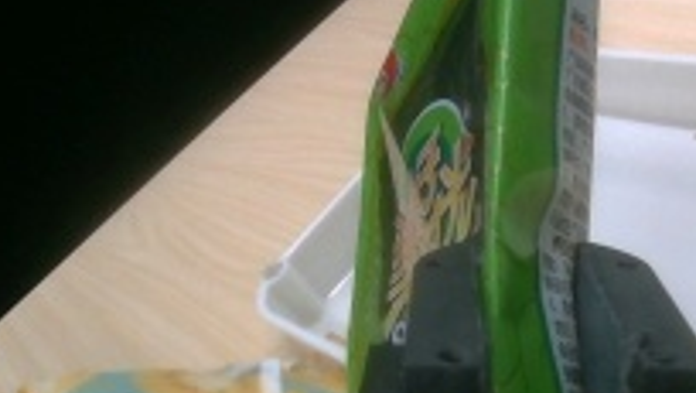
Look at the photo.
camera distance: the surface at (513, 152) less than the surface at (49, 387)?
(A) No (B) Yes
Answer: B
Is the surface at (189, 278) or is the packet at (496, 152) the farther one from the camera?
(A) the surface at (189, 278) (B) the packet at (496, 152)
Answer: A
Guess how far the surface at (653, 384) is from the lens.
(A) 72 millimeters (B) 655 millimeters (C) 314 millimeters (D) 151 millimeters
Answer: A
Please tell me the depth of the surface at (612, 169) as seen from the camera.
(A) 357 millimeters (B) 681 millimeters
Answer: A
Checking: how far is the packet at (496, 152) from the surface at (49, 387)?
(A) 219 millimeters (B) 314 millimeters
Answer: A
